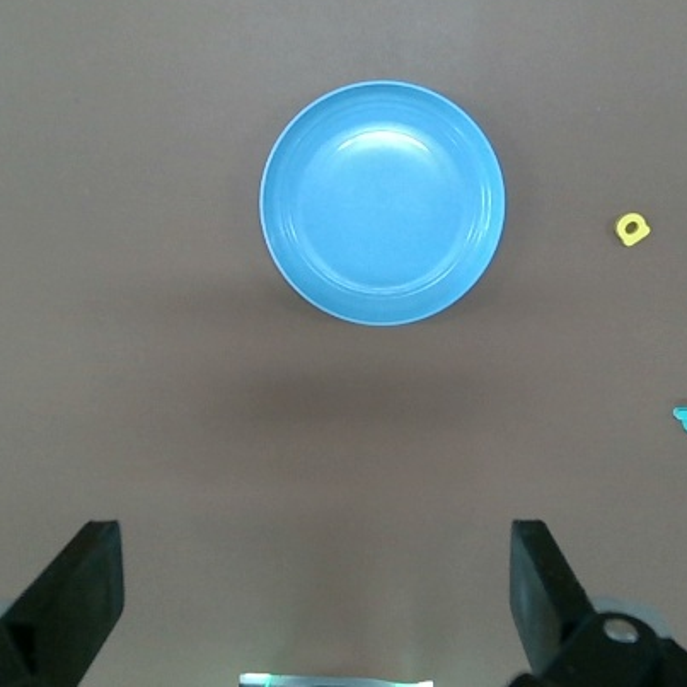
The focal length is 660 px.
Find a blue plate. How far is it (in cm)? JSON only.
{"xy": [382, 193], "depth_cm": 55.0}
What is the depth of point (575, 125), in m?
0.54
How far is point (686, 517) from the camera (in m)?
0.62
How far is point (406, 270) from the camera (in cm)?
56.2
